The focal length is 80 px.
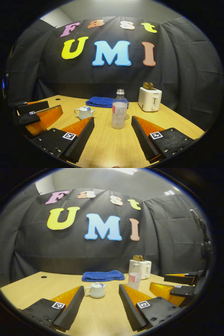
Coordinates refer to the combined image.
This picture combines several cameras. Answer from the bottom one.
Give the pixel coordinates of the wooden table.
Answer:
(96, 317)

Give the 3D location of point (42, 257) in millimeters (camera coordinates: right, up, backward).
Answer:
(-675, -51, -487)

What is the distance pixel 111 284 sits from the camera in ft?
1.59

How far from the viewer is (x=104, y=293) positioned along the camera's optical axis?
1.038 ft

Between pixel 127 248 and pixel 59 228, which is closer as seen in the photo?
pixel 59 228

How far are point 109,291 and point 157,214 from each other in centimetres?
120.1

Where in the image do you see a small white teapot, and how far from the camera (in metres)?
[96,290], 0.297 metres

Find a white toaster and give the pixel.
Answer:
[141, 268]

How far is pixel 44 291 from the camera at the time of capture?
0.21m

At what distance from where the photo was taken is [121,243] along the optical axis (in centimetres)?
77.0

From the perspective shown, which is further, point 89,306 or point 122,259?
point 122,259

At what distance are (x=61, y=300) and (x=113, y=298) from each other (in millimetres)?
310

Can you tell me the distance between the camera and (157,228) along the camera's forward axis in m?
0.82

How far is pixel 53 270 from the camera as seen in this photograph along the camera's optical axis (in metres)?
0.53

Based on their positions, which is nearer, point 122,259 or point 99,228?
point 99,228

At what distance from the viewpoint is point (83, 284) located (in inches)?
16.91

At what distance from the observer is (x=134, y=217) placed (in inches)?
33.65

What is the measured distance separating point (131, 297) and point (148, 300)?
0.03 m

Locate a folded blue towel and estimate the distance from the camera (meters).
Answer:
(103, 276), 0.577 meters

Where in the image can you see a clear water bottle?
(134, 278)

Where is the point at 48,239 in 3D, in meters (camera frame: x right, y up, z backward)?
(-0.606, 0.146, -0.511)

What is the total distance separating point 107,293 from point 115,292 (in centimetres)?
4.6
